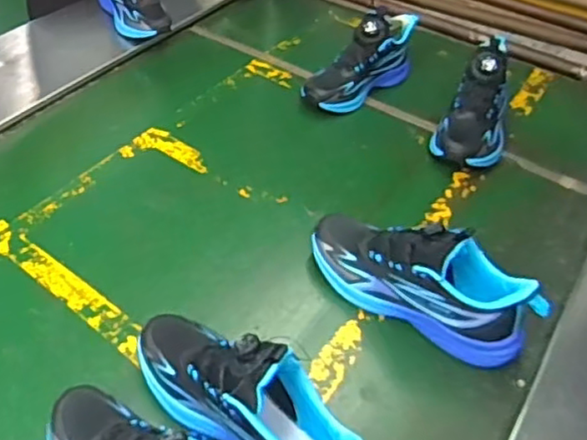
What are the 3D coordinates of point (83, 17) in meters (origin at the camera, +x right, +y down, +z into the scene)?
(-0.504, -0.483, 1.417)

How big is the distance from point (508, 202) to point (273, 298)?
15.53 inches

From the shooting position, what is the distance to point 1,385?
67.8cm

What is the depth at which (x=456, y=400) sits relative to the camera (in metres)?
0.781

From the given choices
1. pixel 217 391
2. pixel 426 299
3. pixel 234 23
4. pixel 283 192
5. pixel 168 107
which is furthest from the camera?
pixel 234 23

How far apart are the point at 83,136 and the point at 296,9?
32.07 inches

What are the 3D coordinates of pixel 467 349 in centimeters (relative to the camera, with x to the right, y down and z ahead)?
(17.8, 13.2, 79.3)

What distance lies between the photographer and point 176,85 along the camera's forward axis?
3.792ft

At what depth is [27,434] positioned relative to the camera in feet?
2.124

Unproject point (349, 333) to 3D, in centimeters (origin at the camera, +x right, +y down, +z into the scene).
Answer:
(5.6, 12.5, 80.7)

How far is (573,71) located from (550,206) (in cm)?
45.0

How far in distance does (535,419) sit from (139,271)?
445 millimetres

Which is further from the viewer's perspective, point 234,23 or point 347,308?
point 234,23

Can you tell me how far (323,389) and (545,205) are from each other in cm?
48.1

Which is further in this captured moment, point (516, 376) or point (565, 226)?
point (565, 226)

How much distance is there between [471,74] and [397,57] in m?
0.156

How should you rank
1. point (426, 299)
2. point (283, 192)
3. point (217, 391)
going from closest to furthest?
1. point (217, 391)
2. point (426, 299)
3. point (283, 192)

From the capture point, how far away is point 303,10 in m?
1.613

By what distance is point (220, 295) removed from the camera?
0.814 meters

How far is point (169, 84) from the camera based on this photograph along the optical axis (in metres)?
1.152

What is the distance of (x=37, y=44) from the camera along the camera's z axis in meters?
1.372

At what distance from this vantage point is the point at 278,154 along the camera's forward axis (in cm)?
102.7

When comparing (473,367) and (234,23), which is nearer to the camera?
(473,367)
